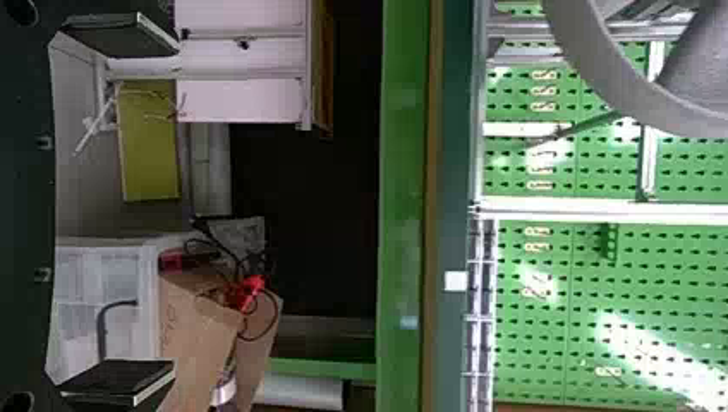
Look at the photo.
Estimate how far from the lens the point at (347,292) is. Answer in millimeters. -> around 1299 mm
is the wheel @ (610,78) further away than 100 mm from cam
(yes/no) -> yes
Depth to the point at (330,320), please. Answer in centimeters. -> around 131.2 cm
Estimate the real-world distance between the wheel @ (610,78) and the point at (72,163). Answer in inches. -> around 40.2 in
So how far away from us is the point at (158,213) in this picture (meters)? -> around 1.101 m
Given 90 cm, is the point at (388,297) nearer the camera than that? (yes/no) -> yes
